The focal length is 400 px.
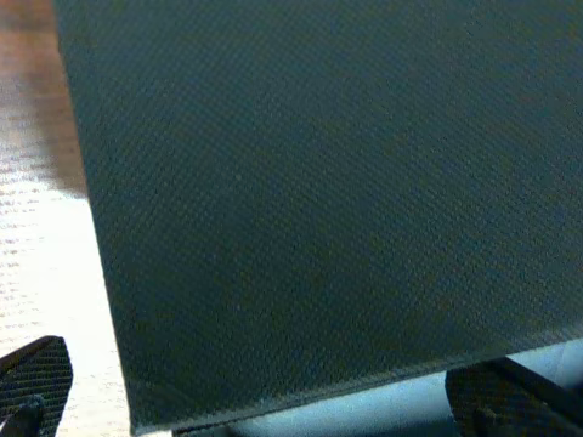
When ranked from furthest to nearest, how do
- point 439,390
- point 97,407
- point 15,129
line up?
point 439,390
point 97,407
point 15,129

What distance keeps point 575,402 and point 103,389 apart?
0.154 metres

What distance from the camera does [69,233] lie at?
120 mm

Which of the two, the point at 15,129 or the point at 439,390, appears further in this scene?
the point at 439,390

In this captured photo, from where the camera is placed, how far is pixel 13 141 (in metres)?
0.104

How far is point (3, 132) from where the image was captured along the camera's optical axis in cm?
10.2

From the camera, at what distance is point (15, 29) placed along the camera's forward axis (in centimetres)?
9.3

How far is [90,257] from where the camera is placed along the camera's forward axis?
126 mm

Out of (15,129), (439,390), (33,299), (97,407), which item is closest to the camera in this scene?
(15,129)

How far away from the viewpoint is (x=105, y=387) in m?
0.153

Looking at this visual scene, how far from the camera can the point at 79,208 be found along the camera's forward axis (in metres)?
0.117

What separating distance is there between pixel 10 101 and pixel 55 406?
79 mm

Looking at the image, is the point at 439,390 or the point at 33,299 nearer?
the point at 33,299

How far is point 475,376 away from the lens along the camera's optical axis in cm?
8.6

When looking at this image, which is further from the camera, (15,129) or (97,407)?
(97,407)

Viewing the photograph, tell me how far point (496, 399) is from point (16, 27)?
138 millimetres

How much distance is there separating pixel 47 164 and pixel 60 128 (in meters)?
0.012

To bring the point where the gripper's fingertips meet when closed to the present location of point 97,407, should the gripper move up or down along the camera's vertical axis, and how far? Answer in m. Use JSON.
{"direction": "down", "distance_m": 0.045}

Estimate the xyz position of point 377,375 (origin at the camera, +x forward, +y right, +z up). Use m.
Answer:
(0.072, 0.015, -0.028)

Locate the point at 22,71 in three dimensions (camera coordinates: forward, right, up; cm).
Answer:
(9.7, -7.1, 3.9)

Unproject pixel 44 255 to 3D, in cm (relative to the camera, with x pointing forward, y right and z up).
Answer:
(12.1, -8.1, -1.2)

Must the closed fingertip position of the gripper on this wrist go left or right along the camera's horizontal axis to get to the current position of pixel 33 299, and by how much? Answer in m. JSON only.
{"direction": "left", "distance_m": 0.079}

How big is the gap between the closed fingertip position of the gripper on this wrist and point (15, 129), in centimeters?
9.0

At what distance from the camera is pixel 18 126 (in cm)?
10.3

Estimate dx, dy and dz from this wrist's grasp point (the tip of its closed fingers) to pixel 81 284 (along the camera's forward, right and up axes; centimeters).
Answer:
(3.5, -6.2, 1.1)

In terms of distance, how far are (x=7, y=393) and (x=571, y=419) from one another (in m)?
0.096
